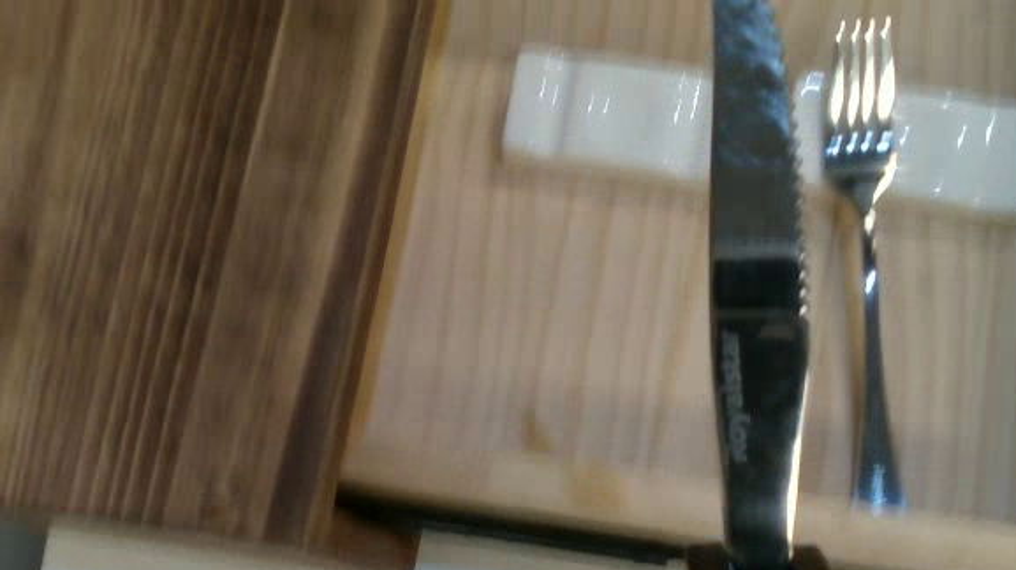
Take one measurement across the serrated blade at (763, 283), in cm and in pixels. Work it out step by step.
Physical size ~ 1.3 cm
Endpoints: (712, 283), (803, 283)
Size in the image = 803 - 712 = 91 px
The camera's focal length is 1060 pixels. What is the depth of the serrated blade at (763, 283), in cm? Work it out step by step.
Depth = focal length * physical size / size in the image = 1060 * 1.3 / 91 = 15.1 cm
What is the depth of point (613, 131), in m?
0.456
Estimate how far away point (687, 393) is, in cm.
44.8
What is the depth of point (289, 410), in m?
0.347
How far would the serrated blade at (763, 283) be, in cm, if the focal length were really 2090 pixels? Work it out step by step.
Depth = focal length * physical size / size in the image = 2090 * 1.3 / 91 = 29.9 cm
